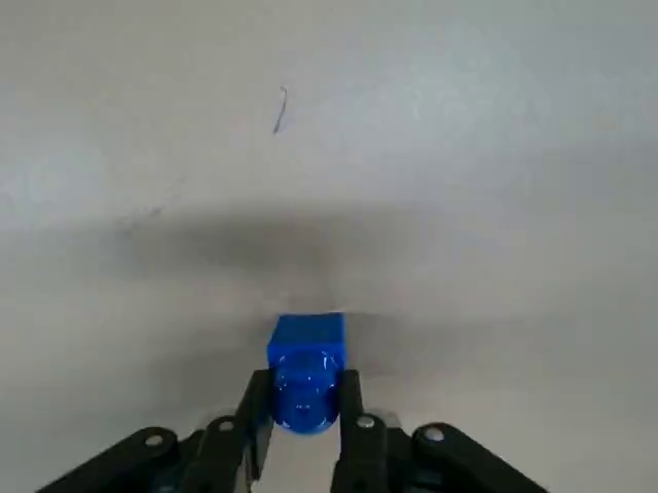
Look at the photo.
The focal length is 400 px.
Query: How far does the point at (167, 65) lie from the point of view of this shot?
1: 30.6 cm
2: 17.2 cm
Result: 2
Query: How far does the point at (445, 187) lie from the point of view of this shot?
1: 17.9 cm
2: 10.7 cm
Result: 1
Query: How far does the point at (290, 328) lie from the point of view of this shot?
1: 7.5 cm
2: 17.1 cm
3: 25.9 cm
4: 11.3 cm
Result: 2
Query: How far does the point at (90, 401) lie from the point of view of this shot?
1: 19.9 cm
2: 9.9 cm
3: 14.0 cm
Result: 1
